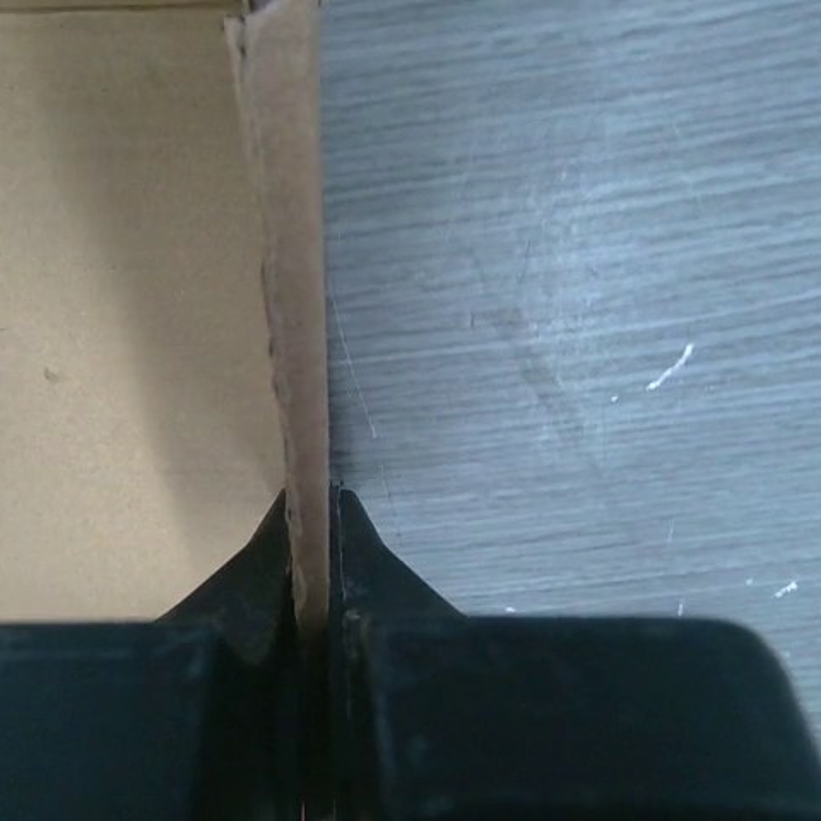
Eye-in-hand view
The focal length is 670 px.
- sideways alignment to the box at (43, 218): 5.3cm left
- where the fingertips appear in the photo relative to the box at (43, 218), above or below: below
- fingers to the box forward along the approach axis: 3.2cm
